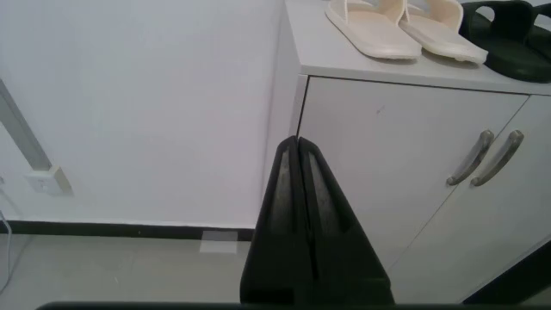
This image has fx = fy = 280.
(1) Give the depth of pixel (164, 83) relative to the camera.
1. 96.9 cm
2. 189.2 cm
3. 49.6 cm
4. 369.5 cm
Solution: 3
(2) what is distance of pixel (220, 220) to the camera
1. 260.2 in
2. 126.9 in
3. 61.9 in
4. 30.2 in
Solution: 4
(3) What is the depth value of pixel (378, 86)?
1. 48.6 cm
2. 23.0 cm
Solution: 2
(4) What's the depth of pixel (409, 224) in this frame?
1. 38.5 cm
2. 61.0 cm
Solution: 1
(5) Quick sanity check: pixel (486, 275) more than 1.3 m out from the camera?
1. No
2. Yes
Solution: 1
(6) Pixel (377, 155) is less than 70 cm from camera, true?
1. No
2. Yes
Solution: 2
